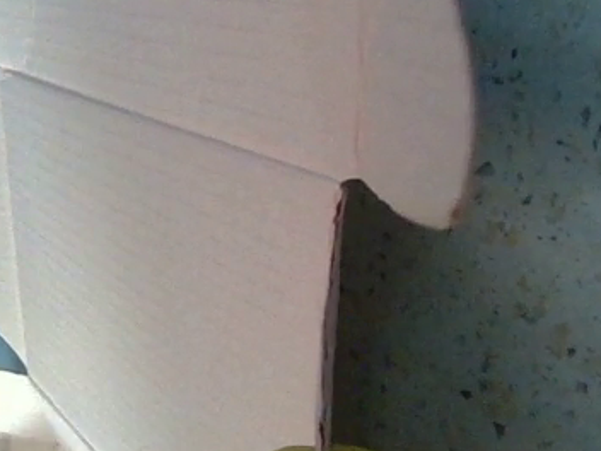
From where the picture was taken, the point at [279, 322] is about 12.5 cm away.
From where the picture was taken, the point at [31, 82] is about 17.8 cm away.
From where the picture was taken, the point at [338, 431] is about 14.7 cm away.
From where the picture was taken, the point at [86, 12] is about 15.0 cm away.
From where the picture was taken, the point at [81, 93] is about 16.0 cm away.
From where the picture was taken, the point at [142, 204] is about 15.1 cm away.
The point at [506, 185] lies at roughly 11.3 cm from the camera.
